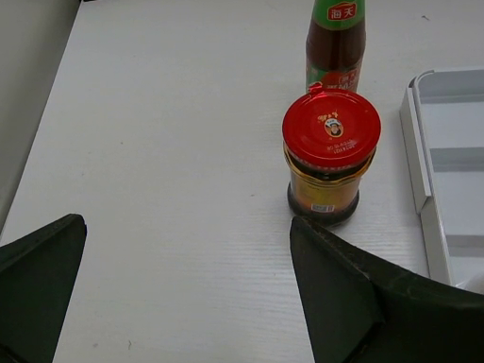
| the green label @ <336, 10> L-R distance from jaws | Right: 11 cm. |
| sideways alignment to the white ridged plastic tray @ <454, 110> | Right: 26 cm. |
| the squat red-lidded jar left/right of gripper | Right. |
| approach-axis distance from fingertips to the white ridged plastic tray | 21 cm. |
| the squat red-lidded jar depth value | 26 cm. |
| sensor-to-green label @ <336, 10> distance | 29 cm. |
